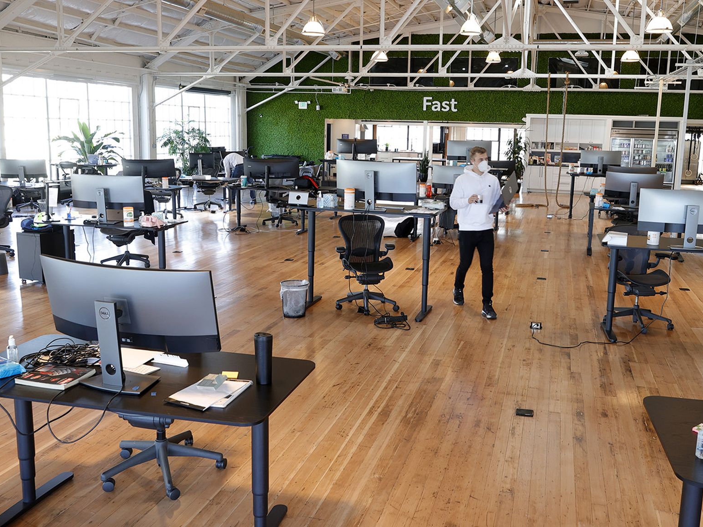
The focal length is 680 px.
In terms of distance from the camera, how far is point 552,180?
20340mm

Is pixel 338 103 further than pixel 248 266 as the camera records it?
Yes

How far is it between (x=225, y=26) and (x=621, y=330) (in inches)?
478

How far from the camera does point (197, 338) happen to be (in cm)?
259

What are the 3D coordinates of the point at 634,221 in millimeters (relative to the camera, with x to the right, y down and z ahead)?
(3733, -558, 9031)

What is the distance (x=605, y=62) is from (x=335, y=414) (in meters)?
18.4

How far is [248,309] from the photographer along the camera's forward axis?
650 cm

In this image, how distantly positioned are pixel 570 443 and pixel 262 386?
2008 mm

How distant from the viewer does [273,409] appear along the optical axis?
2.42 meters

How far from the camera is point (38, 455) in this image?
11.6 feet

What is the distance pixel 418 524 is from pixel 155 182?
1039 cm

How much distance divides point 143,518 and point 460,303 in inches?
175

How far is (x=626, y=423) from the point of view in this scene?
407 centimetres

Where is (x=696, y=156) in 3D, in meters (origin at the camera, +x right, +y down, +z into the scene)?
(10.40, -3.24, 20.66)

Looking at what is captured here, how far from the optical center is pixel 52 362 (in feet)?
9.22

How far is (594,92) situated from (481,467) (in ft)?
61.3

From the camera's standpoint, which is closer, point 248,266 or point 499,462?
point 499,462

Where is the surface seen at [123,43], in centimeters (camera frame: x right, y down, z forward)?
(-535, -516, 1604)

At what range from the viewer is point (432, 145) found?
21521 millimetres

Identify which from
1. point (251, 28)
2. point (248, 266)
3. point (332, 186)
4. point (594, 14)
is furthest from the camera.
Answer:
point (594, 14)

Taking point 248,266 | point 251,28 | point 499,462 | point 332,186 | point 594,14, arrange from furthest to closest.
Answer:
point 594,14 → point 251,28 → point 332,186 → point 248,266 → point 499,462

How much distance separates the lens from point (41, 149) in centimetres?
1454

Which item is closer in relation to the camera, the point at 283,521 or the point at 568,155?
the point at 283,521
